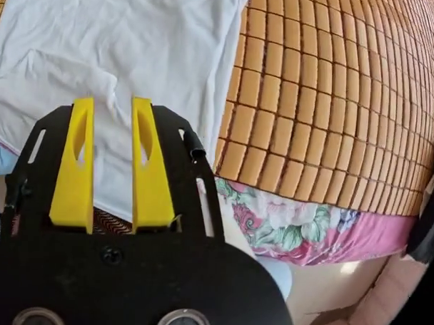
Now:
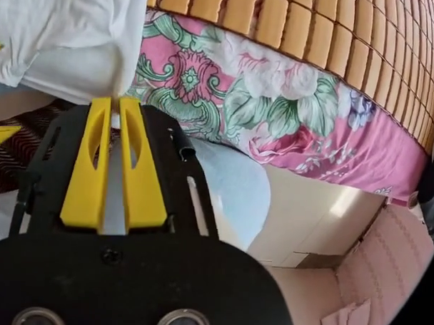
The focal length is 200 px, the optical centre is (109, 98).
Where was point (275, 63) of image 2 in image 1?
[289, 205]
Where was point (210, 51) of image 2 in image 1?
[249, 203]
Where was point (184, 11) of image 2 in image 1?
[235, 177]
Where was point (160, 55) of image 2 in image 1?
hidden
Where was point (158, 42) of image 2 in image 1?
hidden
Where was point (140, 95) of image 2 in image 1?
hidden
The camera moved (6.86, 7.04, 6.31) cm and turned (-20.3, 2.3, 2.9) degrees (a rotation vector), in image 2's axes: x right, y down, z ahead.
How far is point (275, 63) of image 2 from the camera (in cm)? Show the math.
In image 1: (289, 205)
Lens distortion: too large to triangulate
Depth by eye ≈ 11.1 cm
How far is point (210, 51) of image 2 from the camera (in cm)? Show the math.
In image 1: (249, 203)
Lens distortion: too large to triangulate
Depth by eye ≈ 12.8 cm
